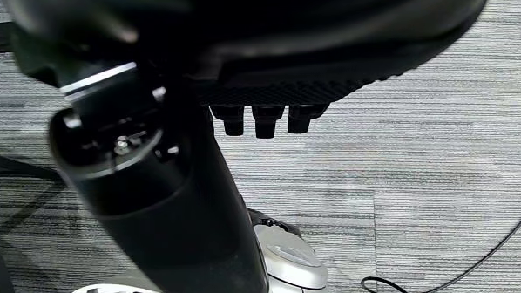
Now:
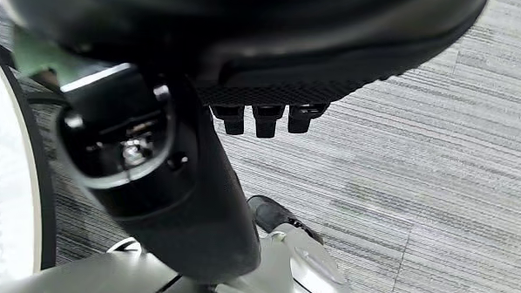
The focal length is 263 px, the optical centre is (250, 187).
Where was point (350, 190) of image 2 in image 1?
[310, 176]
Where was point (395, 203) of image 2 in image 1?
[352, 176]
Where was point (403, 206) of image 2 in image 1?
[361, 176]
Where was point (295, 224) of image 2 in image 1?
[269, 223]
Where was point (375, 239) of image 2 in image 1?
[345, 214]
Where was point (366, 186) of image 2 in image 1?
[322, 168]
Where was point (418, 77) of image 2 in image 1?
hidden
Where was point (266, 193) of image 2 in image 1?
hidden
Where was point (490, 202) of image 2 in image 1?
[433, 151]
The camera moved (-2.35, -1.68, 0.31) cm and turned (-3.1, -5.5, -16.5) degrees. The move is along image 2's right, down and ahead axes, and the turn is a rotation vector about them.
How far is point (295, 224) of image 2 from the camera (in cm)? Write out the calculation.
Same point in image 1: (269, 223)
Lens distortion: small
Without the rotation = (269, 223) rotated by (3.1, 5.5, 16.5) degrees = (285, 217)
Disparity in x = 285 − 295 = -10 px
Pixels from centre = 285 − 250 = 35 px
Depth = (focal length × move right − pixels from centre × move ahead) / disparity = (263 × (-2.35) − 35 × 0.31) / (-10) = (-618.05 − 10.85) / (-10) = -628.9 / (-10) = 62.9 cm
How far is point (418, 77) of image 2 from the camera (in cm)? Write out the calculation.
Same point in image 1: hidden, so can't triangulate
Estimated depth ≈ 70.0 cm
